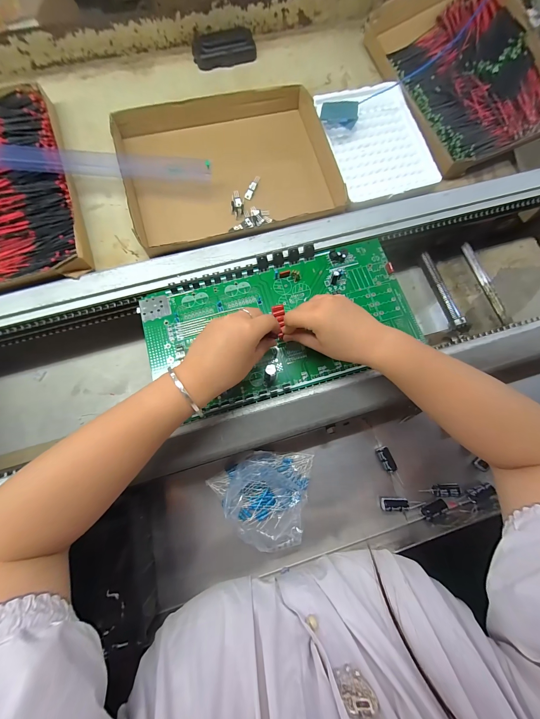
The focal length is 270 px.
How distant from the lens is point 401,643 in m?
0.185

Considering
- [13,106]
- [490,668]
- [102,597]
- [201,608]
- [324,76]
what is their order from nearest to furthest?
[490,668] < [201,608] < [102,597] < [13,106] < [324,76]

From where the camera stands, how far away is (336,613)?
0.702 ft

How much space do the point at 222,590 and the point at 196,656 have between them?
56 mm

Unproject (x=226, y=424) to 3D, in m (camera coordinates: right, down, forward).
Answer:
(-0.052, 0.078, 0.325)

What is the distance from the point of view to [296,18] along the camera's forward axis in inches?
18.87

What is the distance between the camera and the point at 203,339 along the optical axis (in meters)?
0.264

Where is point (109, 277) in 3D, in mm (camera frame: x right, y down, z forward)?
(-221, -112, 371)

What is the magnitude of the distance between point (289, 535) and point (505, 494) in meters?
0.235

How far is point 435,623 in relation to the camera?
197mm

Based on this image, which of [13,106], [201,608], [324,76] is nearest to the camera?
[201,608]

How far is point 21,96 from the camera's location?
1.326 ft

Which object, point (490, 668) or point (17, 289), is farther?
point (17, 289)

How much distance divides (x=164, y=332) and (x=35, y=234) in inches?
9.53

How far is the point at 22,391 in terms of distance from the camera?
445 millimetres

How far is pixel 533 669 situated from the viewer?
0.545 ft

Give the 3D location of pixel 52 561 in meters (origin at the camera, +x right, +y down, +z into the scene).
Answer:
(-0.170, 0.158, 0.211)

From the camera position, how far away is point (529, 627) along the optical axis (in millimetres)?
176

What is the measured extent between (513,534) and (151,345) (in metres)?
0.417

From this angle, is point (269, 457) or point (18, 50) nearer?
point (269, 457)

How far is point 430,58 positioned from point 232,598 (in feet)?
2.611

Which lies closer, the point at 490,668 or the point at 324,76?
the point at 490,668

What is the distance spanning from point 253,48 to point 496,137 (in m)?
0.433
